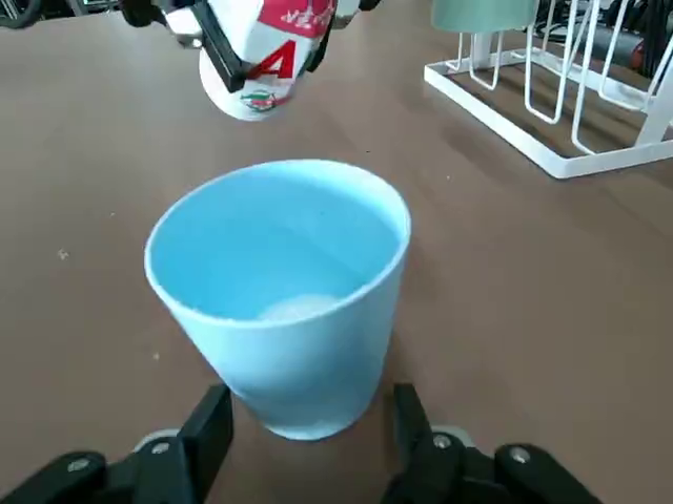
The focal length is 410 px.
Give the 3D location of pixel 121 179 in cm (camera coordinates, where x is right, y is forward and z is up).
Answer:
(-17.2, 32.1, 5.9)

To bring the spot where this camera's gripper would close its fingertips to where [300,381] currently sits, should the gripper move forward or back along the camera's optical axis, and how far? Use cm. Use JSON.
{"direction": "back", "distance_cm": 4.3}

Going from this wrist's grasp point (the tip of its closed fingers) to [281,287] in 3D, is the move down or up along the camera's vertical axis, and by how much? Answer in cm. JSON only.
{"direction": "up", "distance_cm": 4.1}

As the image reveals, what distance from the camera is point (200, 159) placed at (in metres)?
0.336

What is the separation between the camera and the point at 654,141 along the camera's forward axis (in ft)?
0.890

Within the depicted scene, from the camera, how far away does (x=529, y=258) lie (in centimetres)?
21.8

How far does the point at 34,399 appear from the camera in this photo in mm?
176

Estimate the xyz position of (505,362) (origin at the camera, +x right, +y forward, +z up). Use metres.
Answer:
(0.071, 0.172, -0.046)

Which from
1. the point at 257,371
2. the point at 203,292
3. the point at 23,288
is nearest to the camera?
the point at 257,371

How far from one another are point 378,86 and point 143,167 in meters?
0.249

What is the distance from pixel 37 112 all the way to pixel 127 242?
0.317 m

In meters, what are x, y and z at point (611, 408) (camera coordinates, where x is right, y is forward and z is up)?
(0.104, 0.153, -0.059)

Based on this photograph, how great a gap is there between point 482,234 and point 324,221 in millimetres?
125

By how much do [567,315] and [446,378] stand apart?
6.8 centimetres

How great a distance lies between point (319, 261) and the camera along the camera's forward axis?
161 mm

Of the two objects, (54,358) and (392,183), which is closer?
(54,358)

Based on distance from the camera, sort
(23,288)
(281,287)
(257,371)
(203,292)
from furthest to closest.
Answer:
(23,288)
(281,287)
(203,292)
(257,371)

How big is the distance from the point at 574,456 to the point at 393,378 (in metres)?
0.069

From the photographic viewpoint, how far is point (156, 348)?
19.2 centimetres

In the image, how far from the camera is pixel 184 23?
0.151 meters

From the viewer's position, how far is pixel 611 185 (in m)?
0.264

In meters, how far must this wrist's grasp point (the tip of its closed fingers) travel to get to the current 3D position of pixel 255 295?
0.046

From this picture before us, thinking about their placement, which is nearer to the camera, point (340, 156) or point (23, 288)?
point (23, 288)

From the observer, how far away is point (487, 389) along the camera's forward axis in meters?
0.164

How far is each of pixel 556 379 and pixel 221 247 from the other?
0.142 meters

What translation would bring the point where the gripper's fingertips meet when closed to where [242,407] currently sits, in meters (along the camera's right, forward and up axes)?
(-0.030, 0.010, -0.009)

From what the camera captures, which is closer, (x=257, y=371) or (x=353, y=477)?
(x=257, y=371)
